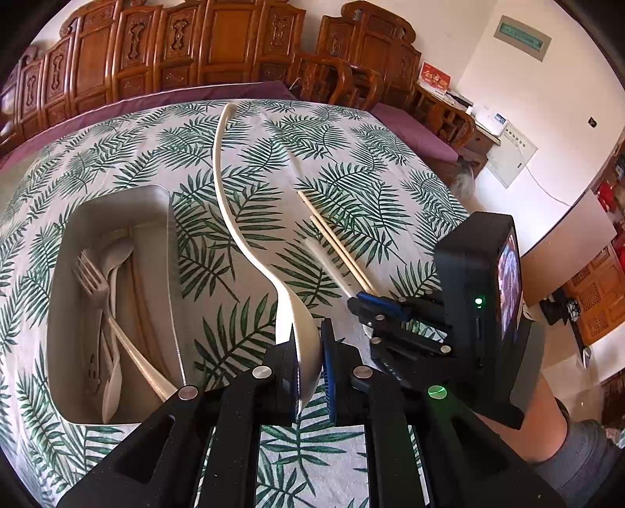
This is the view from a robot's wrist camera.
Operator: Is the surface at (293, 428) or is the purple cushion @ (413, 129) the farther one from the camera?
Robot: purple cushion @ (413, 129)
Operator: Is the surface at (393, 325) or is the surface at (351, 109) the farther one from the camera?
Robot: surface at (351, 109)
Operator: Is the surface at (426, 278) or is the surface at (366, 408) the farther one from the camera?
Robot: surface at (426, 278)
Operator: Is the surface at (464, 233) or is the surface at (492, 155) the farther one from the camera?
Robot: surface at (492, 155)
Operator: The purple cushion @ (413, 129) to the surface at (426, 278), how far? Answer in centimeters. Just the number.
Robot: 101.3
Operator: Measure how far the surface at (366, 408) and the surface at (293, 428) are from each other. Answer in centimeters. Just the number.
Robot: 12.8
